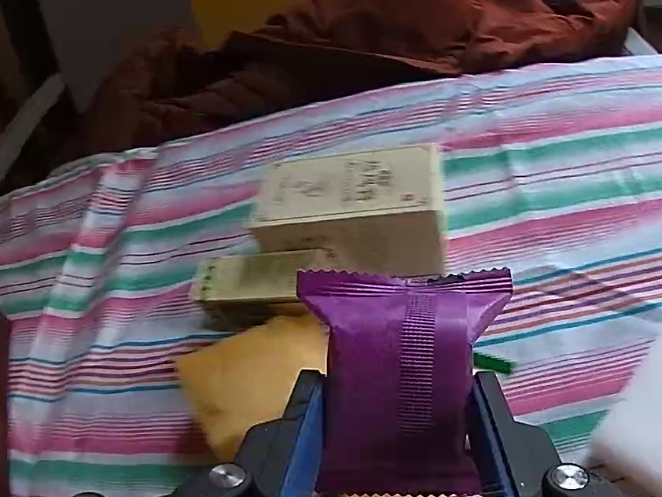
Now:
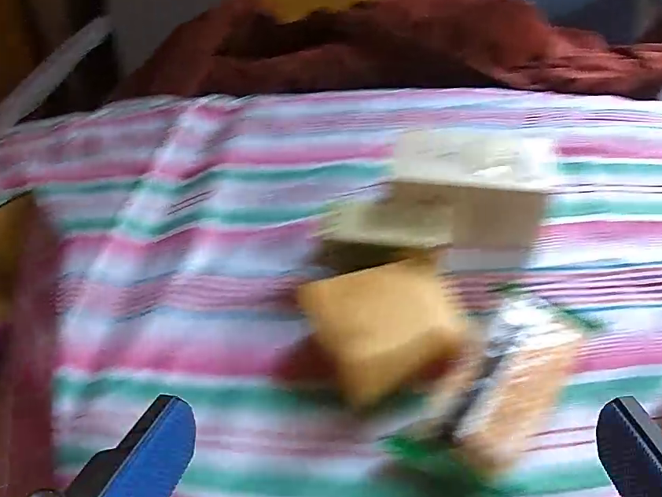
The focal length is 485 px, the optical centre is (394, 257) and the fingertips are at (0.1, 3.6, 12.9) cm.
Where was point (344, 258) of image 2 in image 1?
[234, 316]
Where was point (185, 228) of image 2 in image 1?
[103, 299]
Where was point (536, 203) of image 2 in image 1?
[426, 222]
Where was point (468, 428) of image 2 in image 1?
out of view
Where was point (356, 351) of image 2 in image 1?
[220, 432]
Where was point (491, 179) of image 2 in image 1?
[363, 206]
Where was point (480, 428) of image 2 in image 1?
out of view
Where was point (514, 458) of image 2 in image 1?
out of view
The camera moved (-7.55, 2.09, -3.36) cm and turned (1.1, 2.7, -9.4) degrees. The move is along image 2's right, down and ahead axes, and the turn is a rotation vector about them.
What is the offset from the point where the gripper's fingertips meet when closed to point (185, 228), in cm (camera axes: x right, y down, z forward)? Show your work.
Same point in image 1: (103, 299)
Lens distortion: too large to triangulate
Depth: about 31.7 cm
Right of the camera: about -14.6 cm
Down from the camera: about -2.0 cm
From the fingertips = (right, down, depth) - fingertips = (-14.6, -2.0, 31.7) - (0.1, 3.6, 12.9) = (-14.7, -5.6, 18.8) cm
If I closed now, would that point be between the fingertips? no
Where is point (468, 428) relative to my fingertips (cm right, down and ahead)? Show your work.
Same point in image 1: out of view, so can't triangulate
Depth: about 19.7 cm
Right of the camera: about 3.1 cm
Down from the camera: about 7.3 cm
From the fingertips = (right, down, depth) - fingertips = (3.1, 7.3, 19.7) - (0.1, 3.6, 12.9) = (3.0, 3.7, 6.8) cm
If I closed now, would that point be between the fingertips? no
